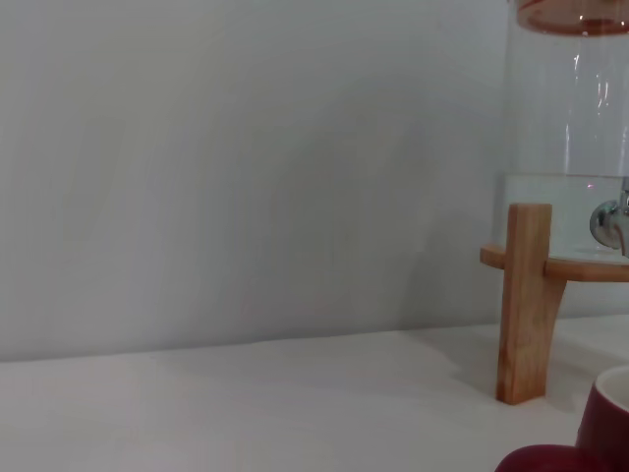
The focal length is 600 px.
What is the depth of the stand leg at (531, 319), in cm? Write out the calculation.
Real span ≈ 13.8 cm
Edge pixels: (526, 399), (539, 205)
Apparent span = √((539 − 526)² + (399 − 205)²) = 194 px
Depth = focal length × real span / apparent span = 600 × 13.8 / 194 = 42.7 cm
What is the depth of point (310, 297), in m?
0.576
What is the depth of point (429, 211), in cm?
61.0
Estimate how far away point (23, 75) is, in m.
0.468
